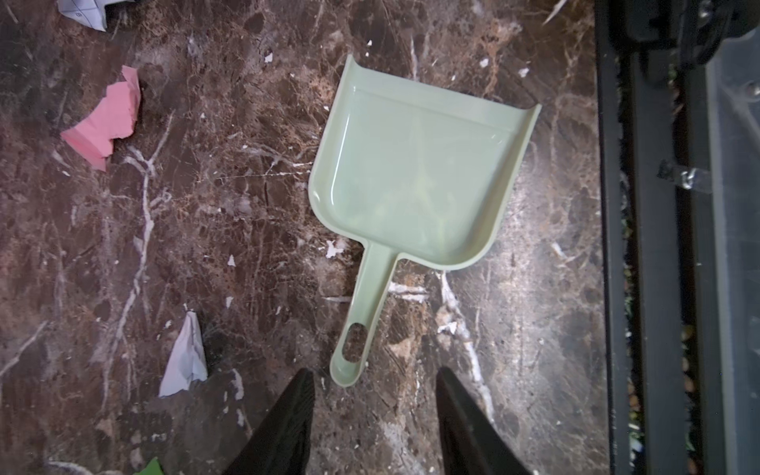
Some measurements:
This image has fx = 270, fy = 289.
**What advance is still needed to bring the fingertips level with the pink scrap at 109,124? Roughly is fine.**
17 cm

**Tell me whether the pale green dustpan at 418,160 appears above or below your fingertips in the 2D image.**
Above

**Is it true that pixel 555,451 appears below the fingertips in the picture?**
Yes

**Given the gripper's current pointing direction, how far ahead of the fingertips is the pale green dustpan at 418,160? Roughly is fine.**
13 cm

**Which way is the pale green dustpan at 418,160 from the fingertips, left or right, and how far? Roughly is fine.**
Right: 3 cm

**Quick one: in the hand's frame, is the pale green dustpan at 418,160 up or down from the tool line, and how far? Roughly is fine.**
Up: 4 cm

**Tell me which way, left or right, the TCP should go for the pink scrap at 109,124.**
Left

